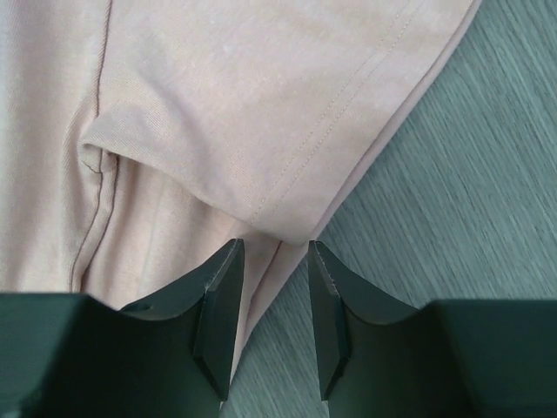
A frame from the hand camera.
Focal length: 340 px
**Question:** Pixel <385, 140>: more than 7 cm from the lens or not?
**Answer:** yes

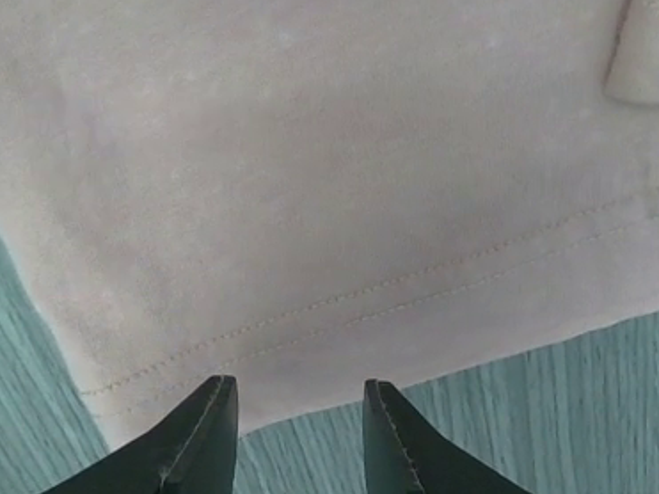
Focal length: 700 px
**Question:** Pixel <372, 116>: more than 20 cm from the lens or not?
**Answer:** no

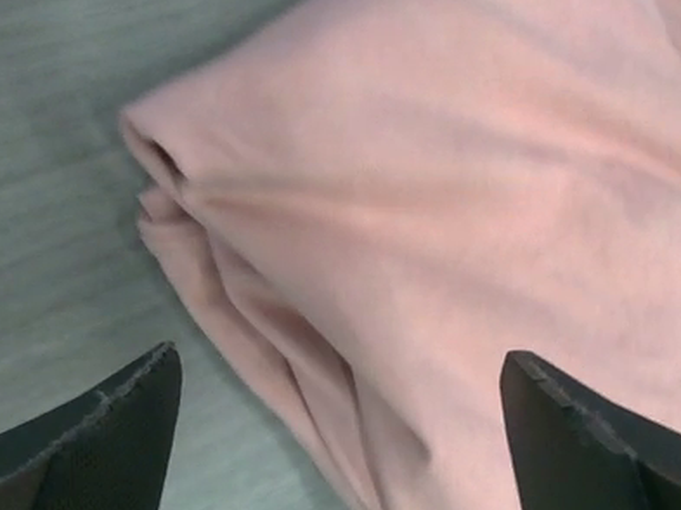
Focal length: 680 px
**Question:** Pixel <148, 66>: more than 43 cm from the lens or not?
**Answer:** no

